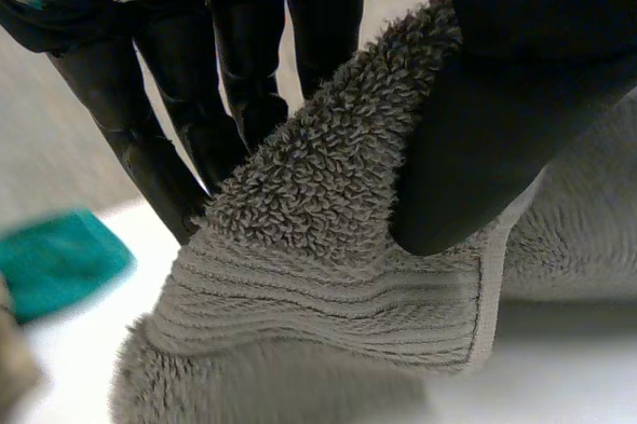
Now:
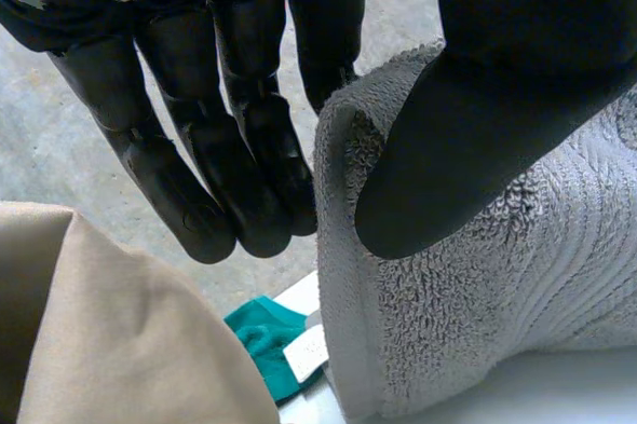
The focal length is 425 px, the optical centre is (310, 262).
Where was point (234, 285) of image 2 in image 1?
[69, 189]
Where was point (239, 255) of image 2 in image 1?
[79, 159]
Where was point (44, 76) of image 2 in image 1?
out of view
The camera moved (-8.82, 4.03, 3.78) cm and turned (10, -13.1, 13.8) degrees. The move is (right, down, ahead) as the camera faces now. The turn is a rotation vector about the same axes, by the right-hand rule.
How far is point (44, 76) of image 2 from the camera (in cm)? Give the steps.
Same point in image 1: out of view, so can't triangulate
Depth ≈ 51.8 cm
